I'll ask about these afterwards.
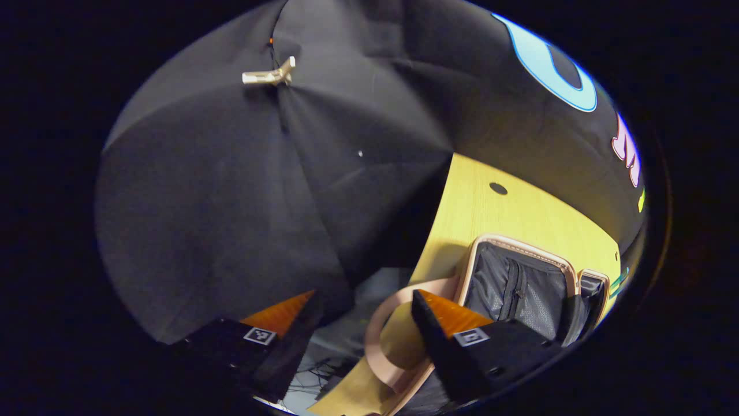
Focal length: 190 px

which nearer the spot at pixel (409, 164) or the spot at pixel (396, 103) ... the spot at pixel (396, 103)
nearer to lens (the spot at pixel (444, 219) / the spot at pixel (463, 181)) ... the spot at pixel (444, 219)
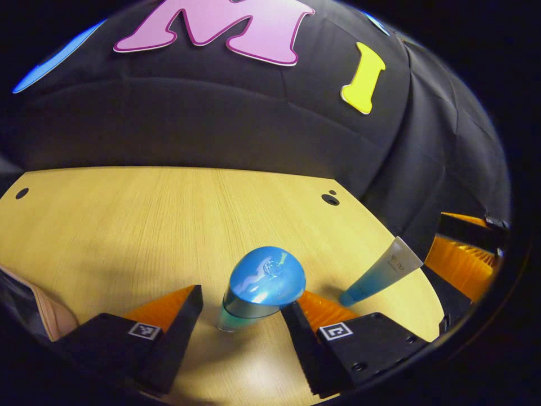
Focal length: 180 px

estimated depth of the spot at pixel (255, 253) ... 3.9 in
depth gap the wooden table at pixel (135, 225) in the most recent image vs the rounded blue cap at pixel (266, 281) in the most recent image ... 6.6 in
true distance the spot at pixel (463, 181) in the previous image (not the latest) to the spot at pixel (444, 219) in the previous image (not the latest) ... 6.1 in
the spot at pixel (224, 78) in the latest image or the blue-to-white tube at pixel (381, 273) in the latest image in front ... the blue-to-white tube at pixel (381, 273) in the latest image
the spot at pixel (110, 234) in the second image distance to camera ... 8.5 in
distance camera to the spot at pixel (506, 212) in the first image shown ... 13.6 in
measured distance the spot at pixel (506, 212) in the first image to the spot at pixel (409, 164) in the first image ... 10.9 in
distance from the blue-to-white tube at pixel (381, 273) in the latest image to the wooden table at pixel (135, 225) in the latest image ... 15.3 in
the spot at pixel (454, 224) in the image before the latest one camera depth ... 12.7 in
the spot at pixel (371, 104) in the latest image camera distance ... 16.7 in
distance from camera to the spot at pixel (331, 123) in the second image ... 16.8 in
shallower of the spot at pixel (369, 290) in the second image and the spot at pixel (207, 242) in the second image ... the spot at pixel (369, 290) in the second image
